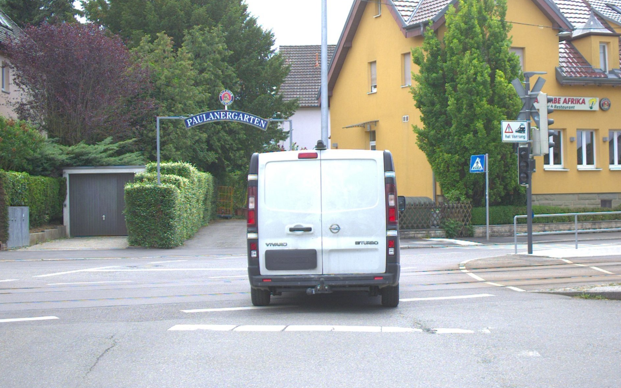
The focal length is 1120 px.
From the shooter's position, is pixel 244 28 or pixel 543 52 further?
pixel 244 28

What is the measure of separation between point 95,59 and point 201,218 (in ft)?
25.7

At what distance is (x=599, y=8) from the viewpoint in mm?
48625

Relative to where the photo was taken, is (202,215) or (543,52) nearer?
(202,215)

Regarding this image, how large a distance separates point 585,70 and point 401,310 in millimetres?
32570

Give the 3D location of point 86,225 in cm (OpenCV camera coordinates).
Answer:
(-783, 108, 3923)

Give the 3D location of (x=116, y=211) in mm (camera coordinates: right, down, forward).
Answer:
(-6789, 591, 39253)

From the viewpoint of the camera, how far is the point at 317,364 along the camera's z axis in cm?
940

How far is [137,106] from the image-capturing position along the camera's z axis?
4417 cm

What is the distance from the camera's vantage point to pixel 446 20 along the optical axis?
4123cm

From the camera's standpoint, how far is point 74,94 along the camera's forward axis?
138ft

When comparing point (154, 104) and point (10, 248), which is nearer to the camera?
point (10, 248)

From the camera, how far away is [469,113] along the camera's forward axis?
130 feet

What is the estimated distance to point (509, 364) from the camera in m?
9.66

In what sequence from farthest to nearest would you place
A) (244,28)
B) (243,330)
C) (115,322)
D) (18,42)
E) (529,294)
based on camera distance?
1. (244,28)
2. (18,42)
3. (529,294)
4. (115,322)
5. (243,330)

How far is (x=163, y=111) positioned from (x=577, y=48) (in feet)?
56.0

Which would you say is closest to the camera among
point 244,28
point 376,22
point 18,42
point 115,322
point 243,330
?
point 243,330

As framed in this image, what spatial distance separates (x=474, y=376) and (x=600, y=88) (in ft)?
122

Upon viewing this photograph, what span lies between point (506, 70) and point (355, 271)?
1160 inches

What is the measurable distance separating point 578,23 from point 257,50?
53.6 feet

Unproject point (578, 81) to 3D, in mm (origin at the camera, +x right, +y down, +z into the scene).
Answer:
(10370, -4326, 43517)

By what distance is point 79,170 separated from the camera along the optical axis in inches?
1539

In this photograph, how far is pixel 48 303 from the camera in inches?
598
